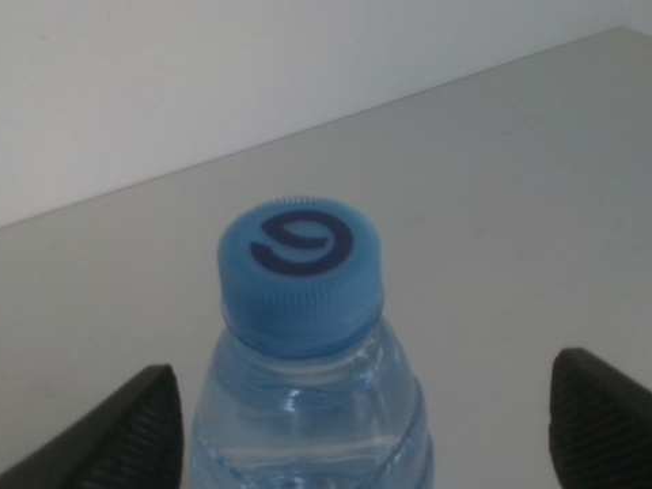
the point at 387,105 or the point at 232,212 nearer camera - the point at 232,212
range to the point at 113,261 - 375 mm
the point at 400,95 depth estimate - 530 mm
the point at 530,336 camera distance - 318 mm
measured distance the point at 113,261 to the point at 232,212 - 82 mm
distance camera to the point at 158,193 - 433 mm
